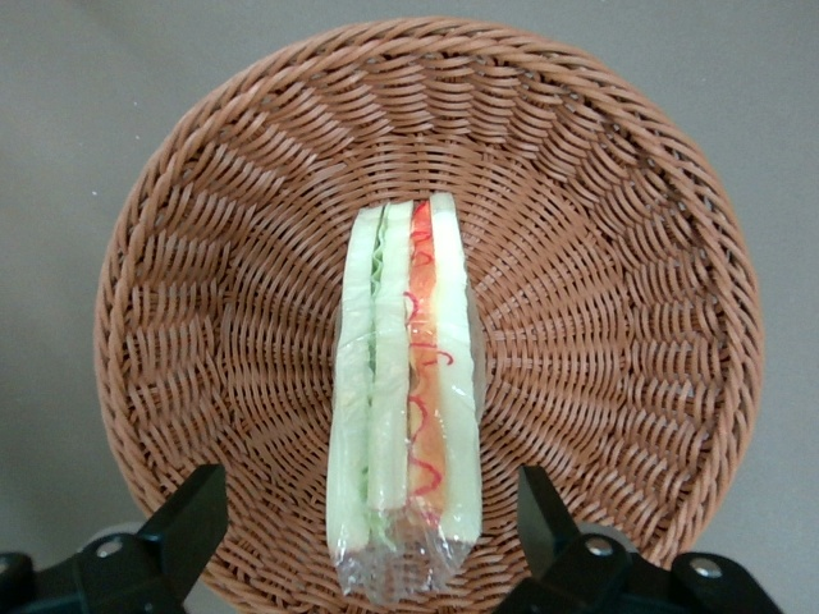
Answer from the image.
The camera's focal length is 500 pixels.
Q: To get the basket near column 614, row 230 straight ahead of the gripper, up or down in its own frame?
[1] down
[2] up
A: 2
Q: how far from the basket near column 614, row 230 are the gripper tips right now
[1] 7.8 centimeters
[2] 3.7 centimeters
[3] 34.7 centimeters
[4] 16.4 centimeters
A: 4
